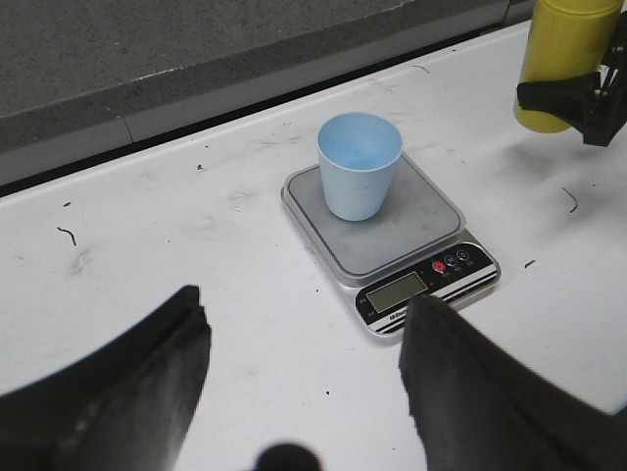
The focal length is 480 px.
1. Do you know how wide the cup at (360, 144) is?
2.6 inches
2. The cup at (360, 144), length end to end?
3.9 inches
3. Tell me how far into the scene the cup at (360, 144) sits, measured from the camera.
17.8 inches
